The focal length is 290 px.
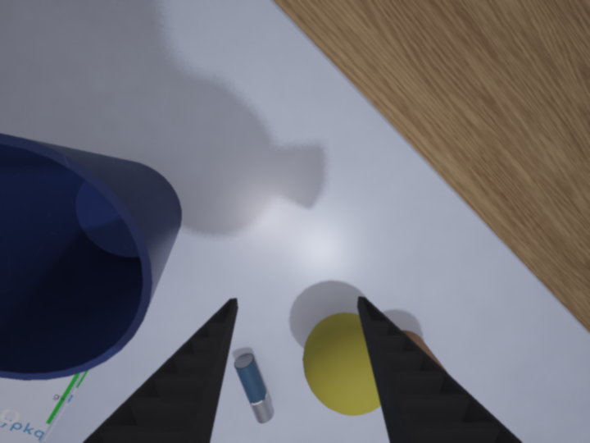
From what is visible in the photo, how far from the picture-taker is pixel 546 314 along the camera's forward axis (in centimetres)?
21.8

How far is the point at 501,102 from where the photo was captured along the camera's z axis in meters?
0.892

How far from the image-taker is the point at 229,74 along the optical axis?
156 mm

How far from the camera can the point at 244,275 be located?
188 millimetres

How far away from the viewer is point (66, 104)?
15.3cm

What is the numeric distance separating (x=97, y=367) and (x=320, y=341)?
15.6 cm

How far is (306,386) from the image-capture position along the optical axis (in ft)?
0.710

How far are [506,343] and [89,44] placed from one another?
0.333m

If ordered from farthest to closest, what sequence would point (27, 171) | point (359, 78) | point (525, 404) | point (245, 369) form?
1. point (359, 78)
2. point (525, 404)
3. point (245, 369)
4. point (27, 171)

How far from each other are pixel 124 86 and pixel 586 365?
0.388 meters

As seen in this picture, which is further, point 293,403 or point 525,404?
point 525,404

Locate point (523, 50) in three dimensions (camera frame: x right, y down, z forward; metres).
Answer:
(0.678, -0.507, 0.857)

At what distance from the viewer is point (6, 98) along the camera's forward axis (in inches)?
5.91

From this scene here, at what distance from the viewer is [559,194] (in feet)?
3.255

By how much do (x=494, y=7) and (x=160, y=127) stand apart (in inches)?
42.27

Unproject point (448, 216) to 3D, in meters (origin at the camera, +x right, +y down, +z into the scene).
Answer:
(0.101, -0.004, 0.190)

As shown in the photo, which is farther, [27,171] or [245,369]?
[245,369]

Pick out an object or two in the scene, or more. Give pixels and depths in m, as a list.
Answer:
- cup (76, 255): 0.157 m
- battery (254, 387): 0.196 m
- ball (340, 366): 0.153 m
